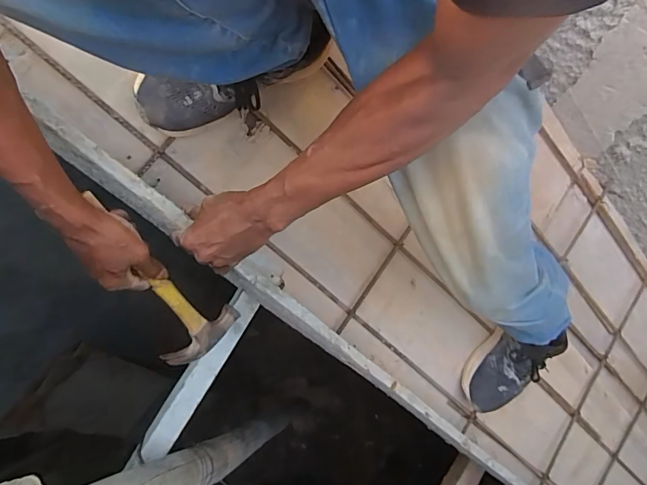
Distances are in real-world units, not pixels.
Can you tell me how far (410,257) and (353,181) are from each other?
15.96 inches

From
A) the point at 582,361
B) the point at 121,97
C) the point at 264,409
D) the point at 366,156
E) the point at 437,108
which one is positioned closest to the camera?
the point at 437,108

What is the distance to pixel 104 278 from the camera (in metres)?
0.482

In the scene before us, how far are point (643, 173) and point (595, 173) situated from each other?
0.311 feet

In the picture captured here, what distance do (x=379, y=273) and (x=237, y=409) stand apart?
1.904 metres

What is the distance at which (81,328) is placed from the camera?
1.825 metres

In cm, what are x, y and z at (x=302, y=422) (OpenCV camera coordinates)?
(-13.2, 114.7, 271.5)

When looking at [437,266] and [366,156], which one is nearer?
[366,156]

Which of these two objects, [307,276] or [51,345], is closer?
[307,276]

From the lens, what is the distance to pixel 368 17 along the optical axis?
0.390m

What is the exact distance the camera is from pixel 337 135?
16.19 inches

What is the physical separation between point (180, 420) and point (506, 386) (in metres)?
0.625

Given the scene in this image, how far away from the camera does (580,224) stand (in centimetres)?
102.0

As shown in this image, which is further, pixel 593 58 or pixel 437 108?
pixel 593 58

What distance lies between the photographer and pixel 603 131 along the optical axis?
91.2 centimetres

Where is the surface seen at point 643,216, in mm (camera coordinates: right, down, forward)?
(781, -64, 1041)

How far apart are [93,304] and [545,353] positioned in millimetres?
1740

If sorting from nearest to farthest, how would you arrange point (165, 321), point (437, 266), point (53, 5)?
point (53, 5) < point (437, 266) < point (165, 321)

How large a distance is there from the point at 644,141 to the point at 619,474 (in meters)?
0.911

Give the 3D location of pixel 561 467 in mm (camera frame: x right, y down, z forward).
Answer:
(594, 562, 1063)

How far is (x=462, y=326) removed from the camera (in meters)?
0.877

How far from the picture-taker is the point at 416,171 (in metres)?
0.459

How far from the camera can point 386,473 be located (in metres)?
2.606
